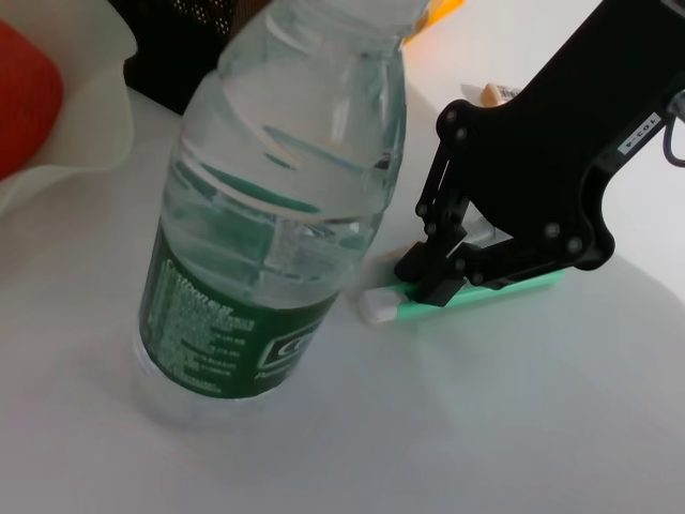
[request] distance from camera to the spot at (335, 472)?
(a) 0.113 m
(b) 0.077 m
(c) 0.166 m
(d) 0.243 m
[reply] (d)
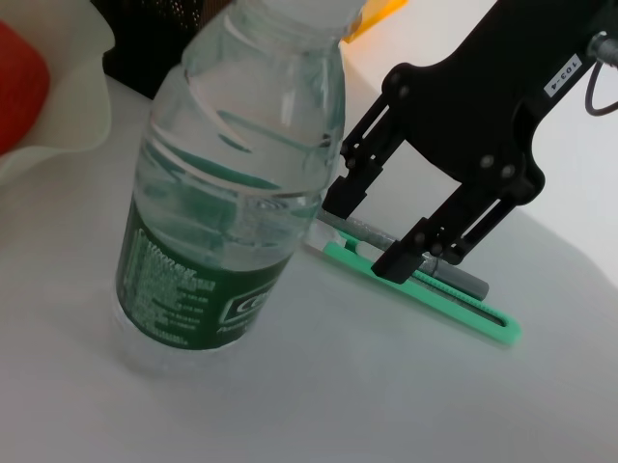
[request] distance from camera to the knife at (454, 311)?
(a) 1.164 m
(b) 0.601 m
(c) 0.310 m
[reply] (c)
